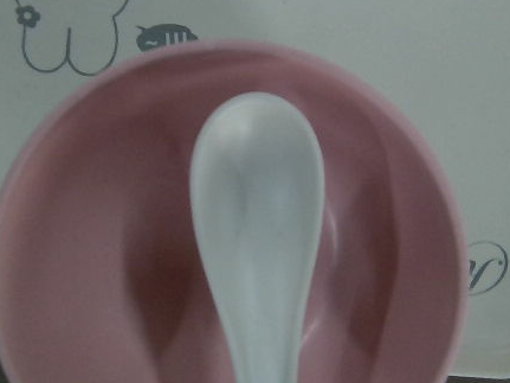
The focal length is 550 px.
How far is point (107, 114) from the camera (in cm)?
16.5
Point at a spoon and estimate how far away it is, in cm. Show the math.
Position in the image: (257, 170)
Opposite edges: (206, 276), (311, 276)
Size in pixels = 311 - 206 = 105 px
Physical size: about 2.9 cm
Depth = focal length * physical size / size in pixels = 550 * 2.9 / 105 = 15.2 cm
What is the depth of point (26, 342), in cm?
16.2
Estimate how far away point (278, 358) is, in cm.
14.9
